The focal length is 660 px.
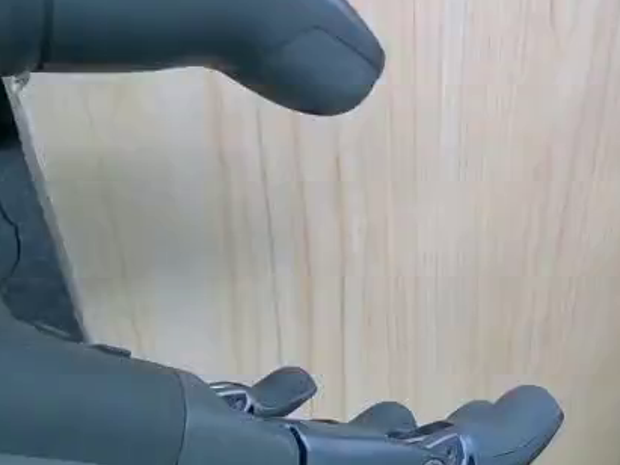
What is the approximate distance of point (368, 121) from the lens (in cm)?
22.3

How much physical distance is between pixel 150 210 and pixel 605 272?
0.271 metres

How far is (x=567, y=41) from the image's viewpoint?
0.845 ft

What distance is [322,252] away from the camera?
0.237m

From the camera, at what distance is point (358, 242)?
0.245 m

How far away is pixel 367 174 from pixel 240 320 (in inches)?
2.67

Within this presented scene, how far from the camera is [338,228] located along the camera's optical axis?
0.236 metres

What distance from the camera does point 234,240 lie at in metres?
0.215

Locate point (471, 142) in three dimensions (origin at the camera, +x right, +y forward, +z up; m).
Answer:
(0.064, 0.254, 0.036)

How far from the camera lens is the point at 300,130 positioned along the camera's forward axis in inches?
8.28

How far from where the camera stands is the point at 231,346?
0.234 m

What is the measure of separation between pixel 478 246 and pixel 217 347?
12.4 cm

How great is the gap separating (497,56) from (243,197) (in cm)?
11.1

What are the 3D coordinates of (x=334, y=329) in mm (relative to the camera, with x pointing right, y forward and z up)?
(10, 258, -38)

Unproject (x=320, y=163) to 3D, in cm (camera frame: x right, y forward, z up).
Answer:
(0.4, 22.0, 2.3)

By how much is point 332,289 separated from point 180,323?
0.196 feet

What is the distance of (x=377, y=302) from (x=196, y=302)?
0.080 metres

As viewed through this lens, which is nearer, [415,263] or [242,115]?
[242,115]

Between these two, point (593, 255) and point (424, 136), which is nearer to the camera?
point (424, 136)

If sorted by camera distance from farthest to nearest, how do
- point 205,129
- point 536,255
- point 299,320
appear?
point 536,255, point 299,320, point 205,129

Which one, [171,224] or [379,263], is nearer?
[171,224]

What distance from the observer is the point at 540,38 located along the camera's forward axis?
248mm

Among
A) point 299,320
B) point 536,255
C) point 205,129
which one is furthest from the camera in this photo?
point 536,255
